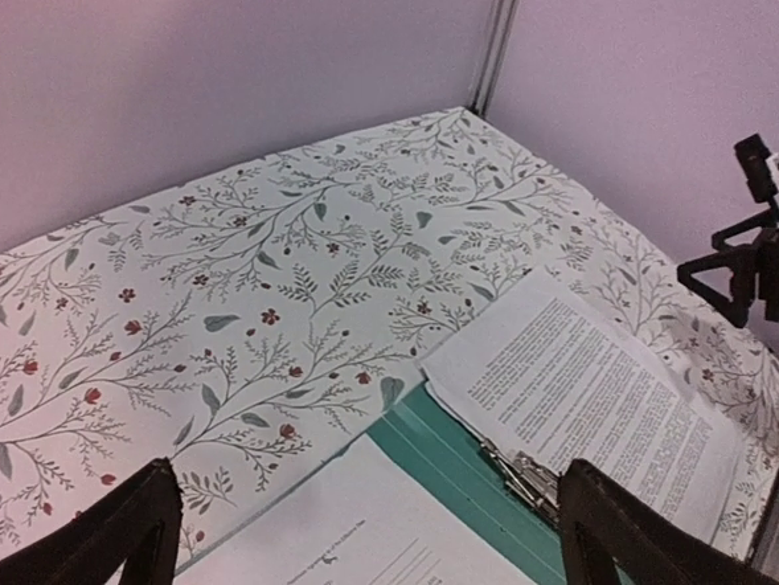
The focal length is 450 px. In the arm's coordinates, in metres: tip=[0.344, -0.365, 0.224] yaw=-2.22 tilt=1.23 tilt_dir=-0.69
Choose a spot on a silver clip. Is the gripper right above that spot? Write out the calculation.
Silver clip: pixel (528, 479)
Where the gripper would land: (323, 575)
Error right in the image ≈ 0.151 m
Error up in the image ≈ 0.068 m
Image right, in the arm's axes = (cos(yaw), sin(yaw)) = (cos(-2.22), sin(-2.22)) = (-0.605, -0.797)
Image up, in the arm's axes = (-sin(yaw), cos(yaw)) = (0.797, -0.605)
Move = error right · image right + error up · image up = 0.151 · (-0.605, -0.797) + 0.068 · (0.797, -0.605) = (-0.037, -0.161) m
Target = tip + move = (0.344, -0.365) + (-0.037, -0.161) = (0.307, -0.526) m
Distance to move = √((-0.037)² + (-0.161)²) = 0.165 m
Lined up (within 0.02 m)? 0.165 ≥ 0.02, so no
